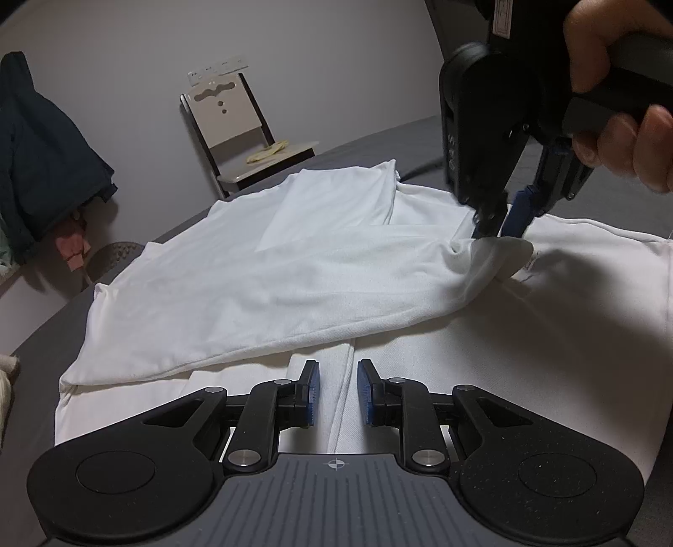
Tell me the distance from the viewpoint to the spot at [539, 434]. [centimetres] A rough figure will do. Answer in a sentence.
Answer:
The spot at [539, 434] is at a depth of 6 cm.
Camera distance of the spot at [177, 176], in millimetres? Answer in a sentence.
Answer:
The estimated depth of the spot at [177, 176] from the camera is 1445 mm.
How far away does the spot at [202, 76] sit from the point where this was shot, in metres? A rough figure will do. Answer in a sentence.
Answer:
The spot at [202, 76] is at a depth of 1.29 m.
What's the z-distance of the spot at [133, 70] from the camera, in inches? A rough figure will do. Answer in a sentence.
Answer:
The depth of the spot at [133, 70] is 42 in.
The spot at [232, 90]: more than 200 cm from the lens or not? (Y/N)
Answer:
N.
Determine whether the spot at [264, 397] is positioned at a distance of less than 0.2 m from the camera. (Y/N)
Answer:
Y.
